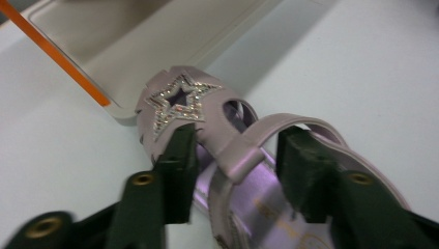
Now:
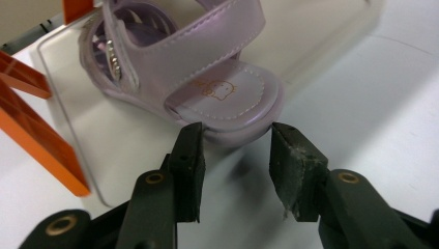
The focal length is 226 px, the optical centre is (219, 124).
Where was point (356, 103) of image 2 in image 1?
[282, 36]
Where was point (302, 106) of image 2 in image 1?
[249, 41]
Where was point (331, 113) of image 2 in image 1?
[267, 44]
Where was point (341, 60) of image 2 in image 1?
[273, 12]
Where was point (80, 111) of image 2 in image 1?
[87, 61]
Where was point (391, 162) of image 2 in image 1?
[300, 65]
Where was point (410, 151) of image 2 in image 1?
[310, 59]
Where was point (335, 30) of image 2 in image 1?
out of view
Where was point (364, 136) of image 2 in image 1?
[286, 54]
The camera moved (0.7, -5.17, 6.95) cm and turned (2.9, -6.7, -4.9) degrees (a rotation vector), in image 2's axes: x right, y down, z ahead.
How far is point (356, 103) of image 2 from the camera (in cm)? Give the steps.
Same point in image 1: (282, 36)
Lens distortion: small
With the camera's turn undone = (282, 36) rotated by (-2.9, 6.7, 4.9) degrees = (317, 52)
Disparity in y = 52 - 103 = -51 px
Pixels from centre = 52 - 124 = -72 px
Depth = (focal length * move down - pixels from centre * move ahead) / disparity = (226 * (-5.17) - (-72) * 6.95) / (-51) = (-1168.42 - (-500.4)) / (-51) = -668.02 / (-51) = 13.1 cm
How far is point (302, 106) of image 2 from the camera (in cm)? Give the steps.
Same point in image 1: (249, 41)
Lens distortion: small
With the camera's turn undone = (249, 41) rotated by (-2.9, 6.7, 4.9) degrees = (282, 56)
Disparity in y = 56 - 106 = -50 px
Pixels from centre = 56 - 124 = -68 px
Depth = (focal length * move down - pixels from centre * move ahead) / disparity = (226 * (-5.17) - (-68) * 6.95) / (-50) = (-1168.42 - (-472.6)) / (-50) = -695.82 / (-50) = 13.9 cm
